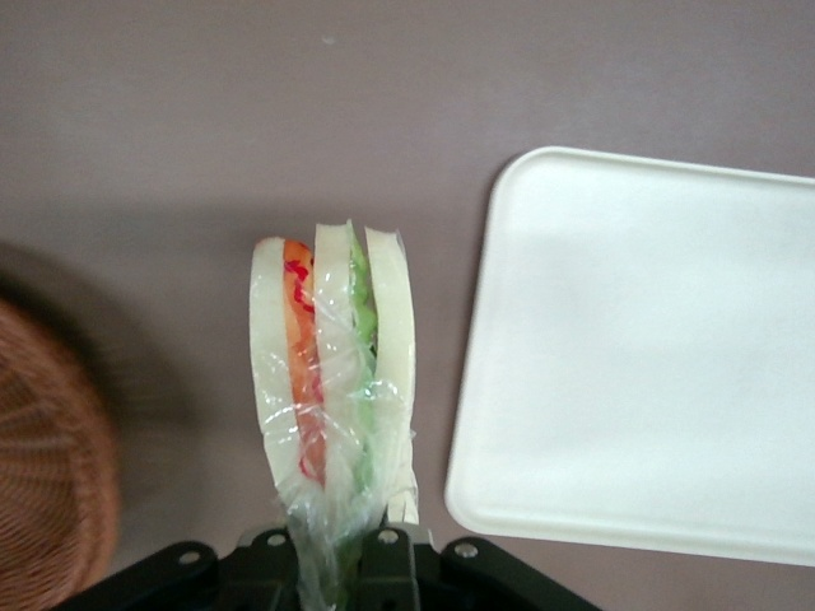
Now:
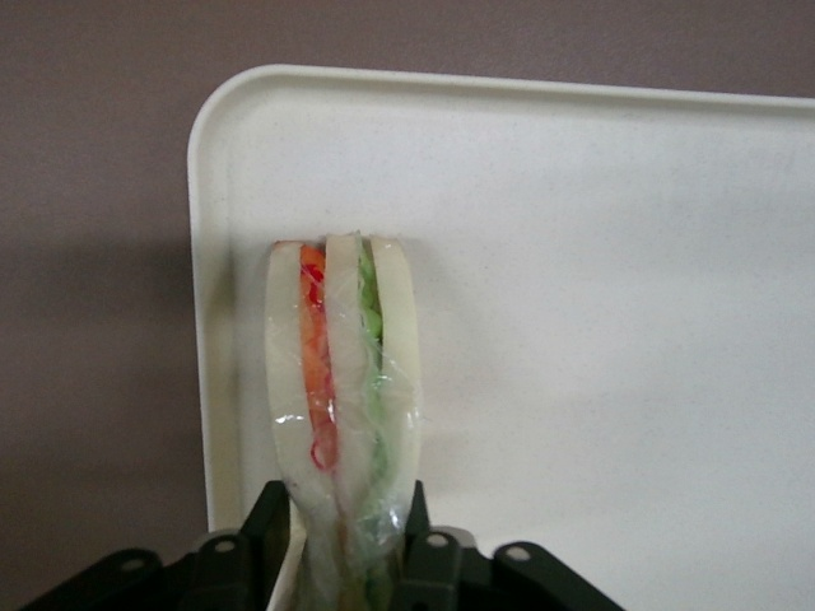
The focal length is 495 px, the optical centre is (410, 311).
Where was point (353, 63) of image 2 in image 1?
[593, 142]
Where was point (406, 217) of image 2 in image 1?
[610, 239]
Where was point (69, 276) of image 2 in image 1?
hidden
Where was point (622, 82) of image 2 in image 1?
[762, 164]
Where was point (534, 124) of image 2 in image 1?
[700, 187]
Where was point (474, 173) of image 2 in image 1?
[657, 216]
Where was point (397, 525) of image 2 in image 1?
moved
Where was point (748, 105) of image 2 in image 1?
out of view
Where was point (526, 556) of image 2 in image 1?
on the gripper
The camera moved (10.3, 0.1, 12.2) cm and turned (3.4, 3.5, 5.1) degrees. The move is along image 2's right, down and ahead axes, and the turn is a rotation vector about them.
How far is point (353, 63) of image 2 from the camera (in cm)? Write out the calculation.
Match in image 1: (593, 142)
Lens distortion: small
Without the rotation = (593, 142) rotated by (-3.4, -3.5, -5.1) degrees = (543, 163)
Parallax in x = 543 - 353 = 190 px
Pixels from centre = 543 - 410 = 133 px
Depth = (focal length × move right - pixels from centre × move ahead) / parallax = (495 × 10.3 - 133 × 12.2) / 190 = (5098.5 - 1622.6) / 190 = 3475.9 / 190 = 18.3 cm
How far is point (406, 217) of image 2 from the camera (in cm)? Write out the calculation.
Match in image 1: (610, 239)
Lens distortion: small
Without the rotation = (610, 239) rotated by (-3.4, -3.5, -5.1) degrees = (569, 254)
Parallax in x = 569 - 406 = 163 px
Pixels from centre = 569 - 410 = 159 px
Depth = (focal length × move right - pixels from centre × move ahead) / parallax = (495 × 10.3 - 159 × 12.2) / 163 = (5098.5 - 1939.8) / 163 = 3158.7 / 163 = 19.4 cm
